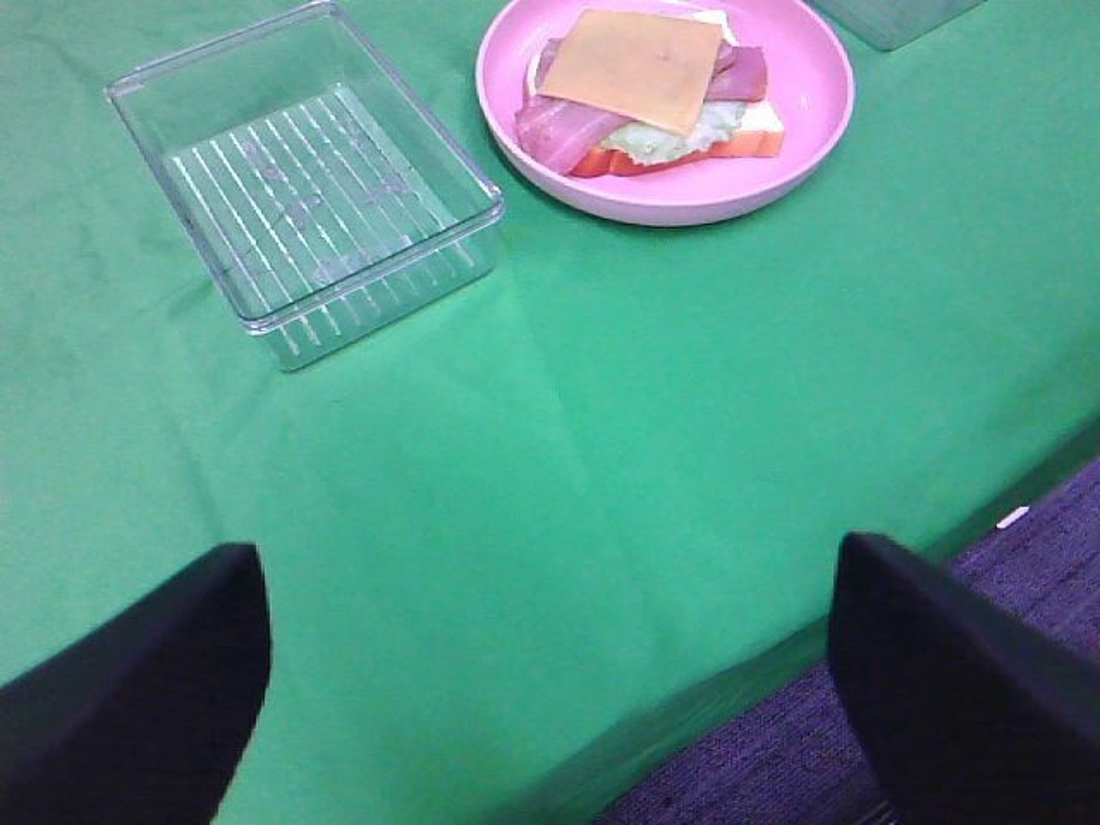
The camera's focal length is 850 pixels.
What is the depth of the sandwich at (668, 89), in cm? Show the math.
Physical size ≈ 13.3 cm
Edge pixels: (525, 95), (766, 85)
Size in pixels = √((766 − 525)² + (95 − 85)²) = 241 px
Distance from the camera = focal length × physical size / size in pixels = 850 × 13.3 / 241 = 46.9 cm
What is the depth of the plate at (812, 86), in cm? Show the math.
Physical size ≈ 19.9 cm
Edge pixels: (483, 113), (849, 113)
Size in pixels = 849 − 483 = 366 px
Distance from the camera = focal length × physical size / size in pixels = 850 × 19.9 / 366 = 46.2 cm
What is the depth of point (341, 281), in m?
0.377
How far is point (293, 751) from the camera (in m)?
0.322
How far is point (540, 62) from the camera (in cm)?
48.7
